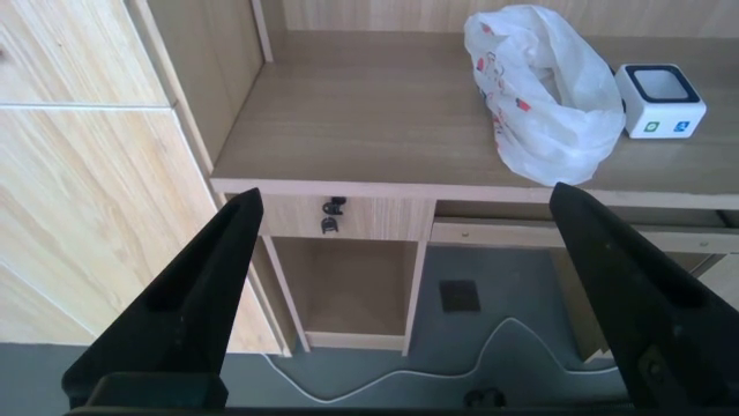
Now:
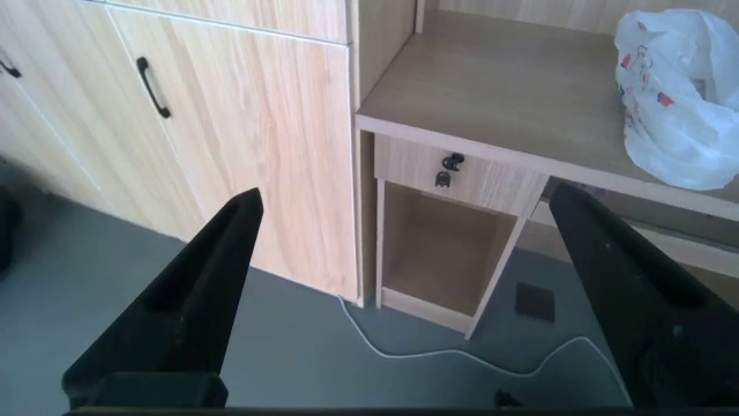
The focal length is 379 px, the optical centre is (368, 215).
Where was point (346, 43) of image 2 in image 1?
[170, 105]
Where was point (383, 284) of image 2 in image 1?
[305, 329]
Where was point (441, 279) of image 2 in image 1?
[364, 304]
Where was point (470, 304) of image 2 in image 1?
[398, 322]
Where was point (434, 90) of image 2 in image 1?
[297, 128]
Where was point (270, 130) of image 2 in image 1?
[114, 212]
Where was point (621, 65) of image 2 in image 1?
[477, 68]
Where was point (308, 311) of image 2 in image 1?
[231, 379]
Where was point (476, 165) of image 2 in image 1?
[360, 204]
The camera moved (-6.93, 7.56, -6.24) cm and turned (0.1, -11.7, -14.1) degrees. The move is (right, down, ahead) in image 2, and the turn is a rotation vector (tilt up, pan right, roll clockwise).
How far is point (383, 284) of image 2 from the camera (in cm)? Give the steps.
Match in image 1: (305, 329)
Lens distortion: small
With the camera's turn undone = (305, 329) rotated by (-0.1, 11.7, 14.1) degrees = (357, 318)
Disparity in y = 318 - 284 = 34 px
Pixels from centre = 318 - 215 = 103 px
Depth = (focal length × move down - pixels from centre × move ahead) / disparity = (379 × 7.56 - 103 × (-6.24)) / 34 = (2865.24 - (-642.72)) / 34 = 3507.96 / 34 = 103.2 cm
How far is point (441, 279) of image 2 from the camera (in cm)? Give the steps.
Match in image 1: (364, 304)
Lens distortion: small
With the camera's turn undone = (364, 304) rotated by (-0.1, 11.7, 14.1) degrees = (419, 312)
Disparity in y = 312 - 279 = 33 px
Pixels from centre = 312 - 215 = 97 px
Depth = (focal length × move down - pixels from centre × move ahead) / disparity = (379 × 7.56 - 97 × (-6.24)) / 33 = (2865.24 - (-605.28)) / 33 = 3470.52 / 33 = 105.2 cm
